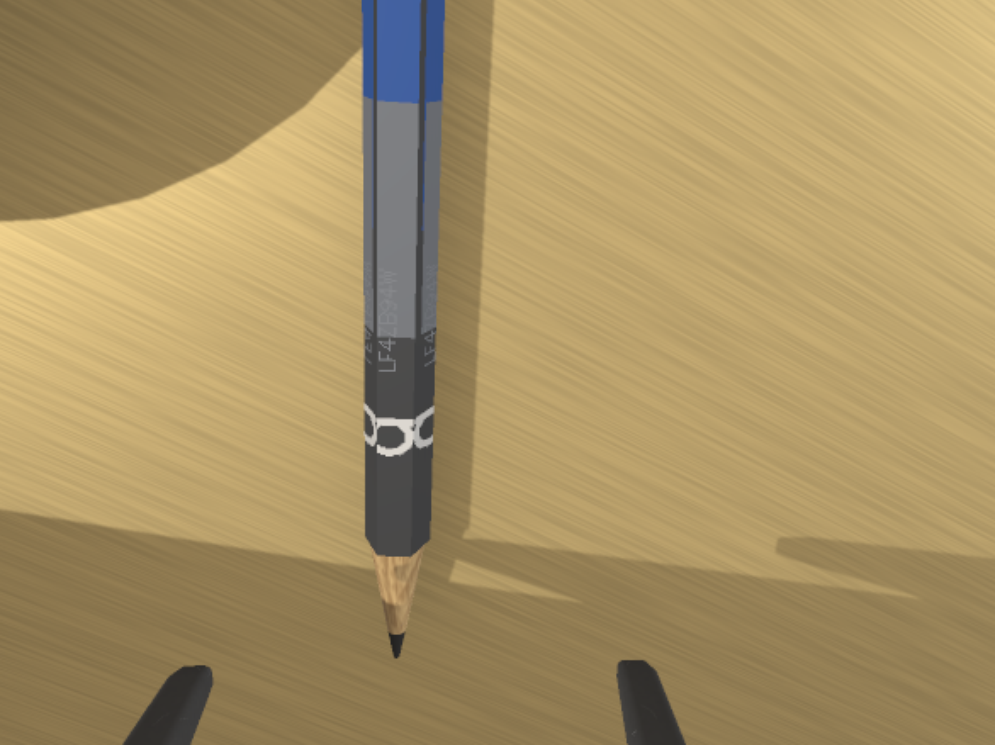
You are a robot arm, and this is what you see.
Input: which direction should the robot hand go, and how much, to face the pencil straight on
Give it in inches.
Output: Left: 0.1 inches; up: 2.2 inches
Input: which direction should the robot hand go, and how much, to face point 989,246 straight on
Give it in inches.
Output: Right: 3.4 inches; up: 1.8 inches
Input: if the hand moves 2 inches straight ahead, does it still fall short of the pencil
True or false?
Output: False
